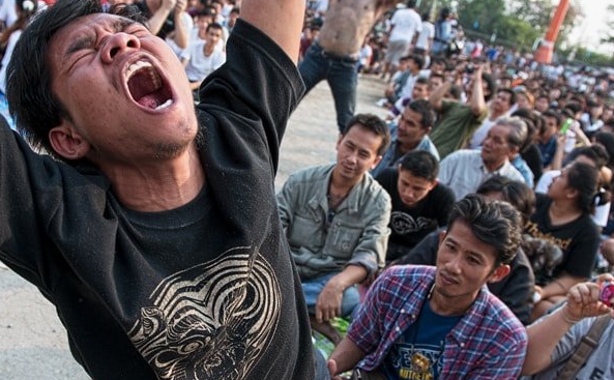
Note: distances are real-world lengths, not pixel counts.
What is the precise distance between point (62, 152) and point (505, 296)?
9.80ft

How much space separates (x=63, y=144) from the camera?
1.26 meters

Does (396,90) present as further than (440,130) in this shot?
Yes

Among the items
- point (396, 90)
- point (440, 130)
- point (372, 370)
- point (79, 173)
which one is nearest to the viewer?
point (79, 173)

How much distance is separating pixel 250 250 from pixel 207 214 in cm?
12

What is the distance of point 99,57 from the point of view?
1239 millimetres

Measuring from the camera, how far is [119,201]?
125 centimetres

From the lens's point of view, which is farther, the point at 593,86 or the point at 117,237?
the point at 593,86

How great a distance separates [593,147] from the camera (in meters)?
5.51

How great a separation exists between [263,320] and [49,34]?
789 mm

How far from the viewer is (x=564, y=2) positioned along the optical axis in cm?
3279

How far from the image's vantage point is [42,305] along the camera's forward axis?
3241 mm

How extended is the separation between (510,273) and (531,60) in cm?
4304

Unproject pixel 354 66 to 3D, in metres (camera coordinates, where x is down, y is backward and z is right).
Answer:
(-1.32, -6.64, 0.50)

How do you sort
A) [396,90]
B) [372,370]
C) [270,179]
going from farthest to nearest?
[396,90] > [372,370] > [270,179]

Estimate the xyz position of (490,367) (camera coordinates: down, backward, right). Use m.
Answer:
(0.71, -2.44, 0.72)

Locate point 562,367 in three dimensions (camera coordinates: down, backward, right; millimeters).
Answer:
(749, -2608, 1072)

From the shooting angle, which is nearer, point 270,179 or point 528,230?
point 270,179

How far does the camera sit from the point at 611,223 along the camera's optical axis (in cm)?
658

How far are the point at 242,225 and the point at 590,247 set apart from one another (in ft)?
12.2

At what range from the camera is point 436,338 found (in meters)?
2.52

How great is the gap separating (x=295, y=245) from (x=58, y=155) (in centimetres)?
255

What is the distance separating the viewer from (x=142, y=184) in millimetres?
1258
